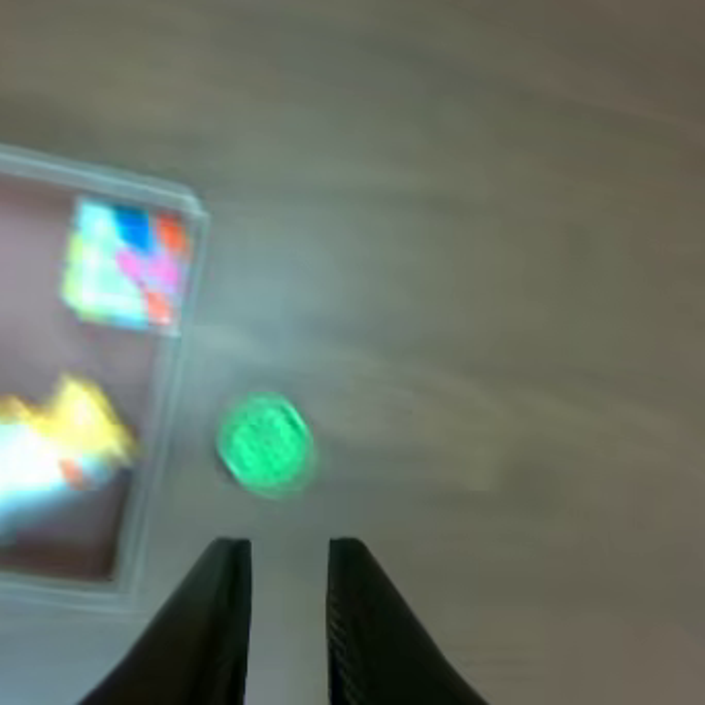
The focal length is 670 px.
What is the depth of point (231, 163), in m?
0.425
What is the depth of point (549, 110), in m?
0.467
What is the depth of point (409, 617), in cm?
6.9
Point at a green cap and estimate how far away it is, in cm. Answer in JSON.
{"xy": [264, 440], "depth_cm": 38.6}
